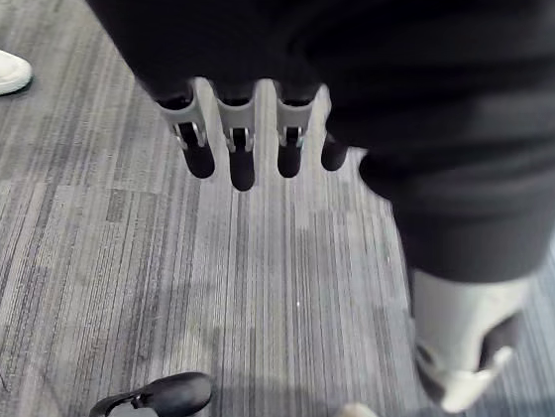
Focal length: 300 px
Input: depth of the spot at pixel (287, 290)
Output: 0.599 m
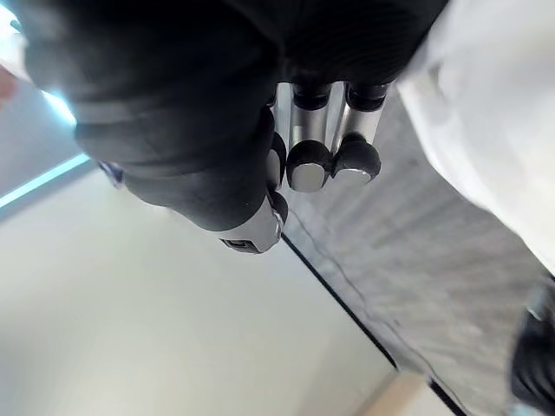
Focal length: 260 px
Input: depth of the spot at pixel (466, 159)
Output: 0.151 m
